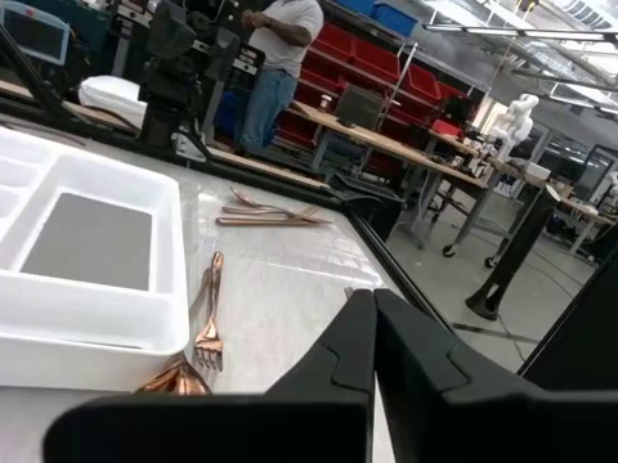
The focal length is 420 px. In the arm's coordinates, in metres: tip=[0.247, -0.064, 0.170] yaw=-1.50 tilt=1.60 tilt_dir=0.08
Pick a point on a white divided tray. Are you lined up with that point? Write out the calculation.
White divided tray: at (45, 259)
Going straight down, the gripper lands: below the image
Gap right in the image ≈ -0.202 m
Gap up in the image ≈ 0.223 m
Image right, in the arm's axes = (cos(yaw), sin(yaw)) = (cos(-1.50), sin(-1.50)) = (0.071, -0.997)
Image up, in the arm's axes = (-sin(yaw), cos(yaw)) = (0.997, 0.071)
Move = gap right × image right + gap up × image up = -0.202 × (0.071, -0.997) + 0.223 × (0.997, 0.071) = (0.208, 0.217) m
Goal = tip + move = (0.247, -0.064) + (0.208, 0.217) = (0.455, 0.153) m
Length of the move = √(0.208² + 0.217²) = 0.301 m
Lined up (within 0.02 m)? 0.301 ≥ 0.02, so no
